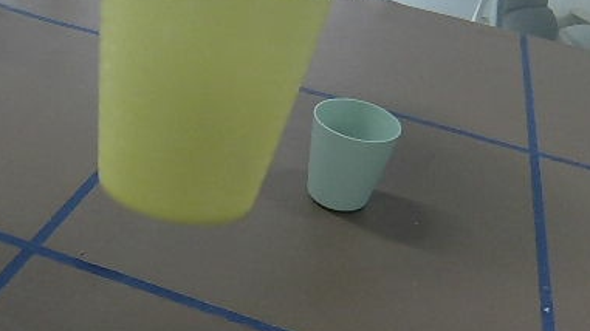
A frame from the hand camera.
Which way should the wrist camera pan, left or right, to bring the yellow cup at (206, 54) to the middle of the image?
left
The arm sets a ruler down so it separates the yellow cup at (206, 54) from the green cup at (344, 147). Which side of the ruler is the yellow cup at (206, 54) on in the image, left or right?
left
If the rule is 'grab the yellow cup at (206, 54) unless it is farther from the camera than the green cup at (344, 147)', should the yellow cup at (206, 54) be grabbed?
yes
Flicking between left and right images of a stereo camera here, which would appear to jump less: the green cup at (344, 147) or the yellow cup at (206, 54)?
the green cup
